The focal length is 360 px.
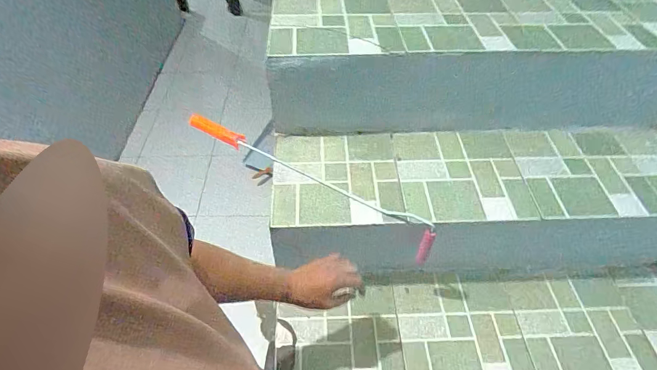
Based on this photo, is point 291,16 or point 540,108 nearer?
point 291,16

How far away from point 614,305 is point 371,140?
0.636 m

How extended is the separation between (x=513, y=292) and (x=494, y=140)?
33.7 cm

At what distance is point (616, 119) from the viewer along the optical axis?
823 millimetres

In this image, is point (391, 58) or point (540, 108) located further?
point (540, 108)

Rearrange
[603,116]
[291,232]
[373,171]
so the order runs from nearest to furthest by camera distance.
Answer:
[291,232] < [373,171] < [603,116]

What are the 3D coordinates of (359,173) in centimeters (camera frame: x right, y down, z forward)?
(6.1, -2.3, 73.0)

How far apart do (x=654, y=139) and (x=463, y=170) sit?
0.454 meters

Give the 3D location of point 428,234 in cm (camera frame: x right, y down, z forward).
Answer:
(17.7, 8.7, 64.1)

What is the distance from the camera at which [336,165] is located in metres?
0.746

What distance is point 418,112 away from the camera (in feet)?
2.612

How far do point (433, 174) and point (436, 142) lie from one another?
0.079 metres

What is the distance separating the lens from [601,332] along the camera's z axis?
0.751m

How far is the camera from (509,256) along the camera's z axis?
81.9cm

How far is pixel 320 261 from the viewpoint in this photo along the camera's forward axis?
595mm

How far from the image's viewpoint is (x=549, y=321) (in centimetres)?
76.2

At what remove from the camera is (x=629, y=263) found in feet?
2.718

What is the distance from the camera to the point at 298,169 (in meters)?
0.744

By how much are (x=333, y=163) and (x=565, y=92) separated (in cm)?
52.5

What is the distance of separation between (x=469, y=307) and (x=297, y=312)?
0.372m

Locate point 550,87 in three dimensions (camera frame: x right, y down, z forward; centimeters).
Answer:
(47.1, -20.8, 77.1)

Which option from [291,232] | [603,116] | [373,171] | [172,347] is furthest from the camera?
[603,116]
